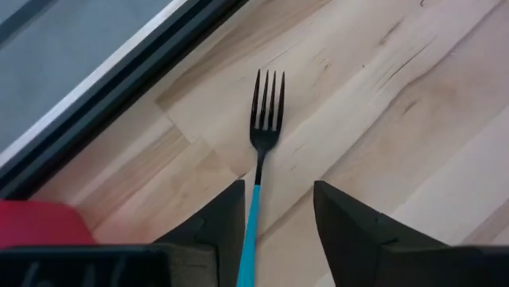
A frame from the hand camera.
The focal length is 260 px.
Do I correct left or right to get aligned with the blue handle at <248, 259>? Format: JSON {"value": "left"}
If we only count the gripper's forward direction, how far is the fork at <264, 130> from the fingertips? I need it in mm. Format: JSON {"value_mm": 80}
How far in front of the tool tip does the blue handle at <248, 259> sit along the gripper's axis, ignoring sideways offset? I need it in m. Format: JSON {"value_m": 0.043}
